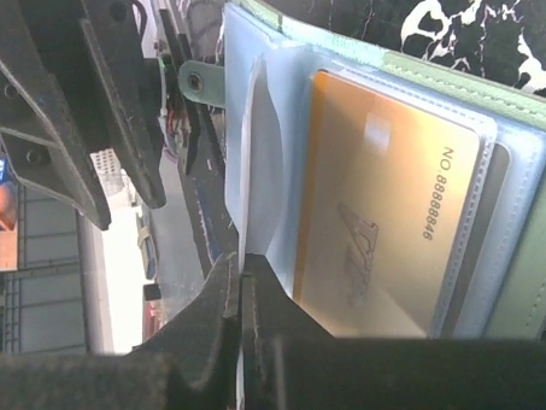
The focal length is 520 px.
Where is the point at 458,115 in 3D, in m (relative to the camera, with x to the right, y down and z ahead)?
(0.040, -0.019, 0.114)

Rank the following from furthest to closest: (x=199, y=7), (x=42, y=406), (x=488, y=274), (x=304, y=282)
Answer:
(x=199, y=7), (x=304, y=282), (x=488, y=274), (x=42, y=406)

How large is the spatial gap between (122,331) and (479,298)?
2.45 meters

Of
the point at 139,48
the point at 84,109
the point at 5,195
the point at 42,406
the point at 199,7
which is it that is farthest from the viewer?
the point at 5,195

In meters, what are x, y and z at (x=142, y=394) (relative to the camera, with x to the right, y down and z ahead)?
(-0.008, 0.012, 0.032)

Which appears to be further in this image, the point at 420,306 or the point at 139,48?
the point at 139,48

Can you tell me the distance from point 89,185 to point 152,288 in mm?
771

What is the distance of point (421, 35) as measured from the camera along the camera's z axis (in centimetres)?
15.3

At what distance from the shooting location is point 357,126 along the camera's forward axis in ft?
0.45

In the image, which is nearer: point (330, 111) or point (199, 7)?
point (330, 111)

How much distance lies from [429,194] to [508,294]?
0.095 feet

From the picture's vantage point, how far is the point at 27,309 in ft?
7.74

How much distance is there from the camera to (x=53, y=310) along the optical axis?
237.7 centimetres

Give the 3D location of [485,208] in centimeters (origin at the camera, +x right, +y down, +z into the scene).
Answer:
(4.6, 0.1, 11.5)

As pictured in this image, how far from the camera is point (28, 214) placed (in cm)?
269.6

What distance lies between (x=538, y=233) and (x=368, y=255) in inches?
1.70

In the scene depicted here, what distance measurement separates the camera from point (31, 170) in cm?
21.9

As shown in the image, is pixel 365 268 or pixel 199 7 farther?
pixel 199 7

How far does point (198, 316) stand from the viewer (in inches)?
3.78

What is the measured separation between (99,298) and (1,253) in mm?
548

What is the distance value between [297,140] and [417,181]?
0.141 ft

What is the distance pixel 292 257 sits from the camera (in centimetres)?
17.1

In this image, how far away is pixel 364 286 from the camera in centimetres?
14.7
